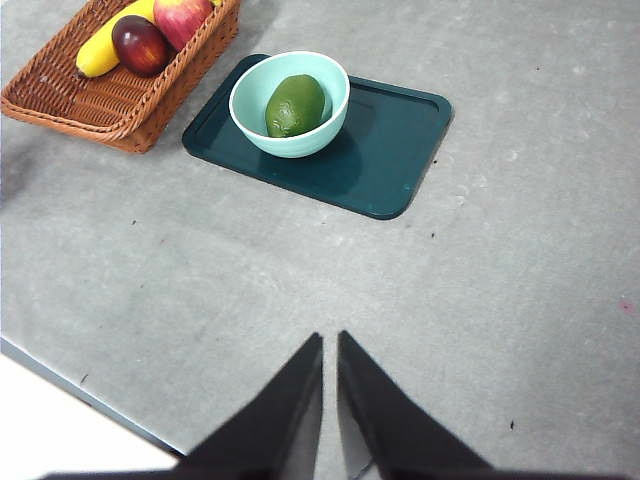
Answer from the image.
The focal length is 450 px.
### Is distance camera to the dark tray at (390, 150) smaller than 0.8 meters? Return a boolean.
true

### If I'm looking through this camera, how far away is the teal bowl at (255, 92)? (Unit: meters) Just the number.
0.46

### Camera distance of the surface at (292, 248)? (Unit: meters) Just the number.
0.42

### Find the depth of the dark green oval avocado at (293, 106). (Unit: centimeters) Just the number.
44

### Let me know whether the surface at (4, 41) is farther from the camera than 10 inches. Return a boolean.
true

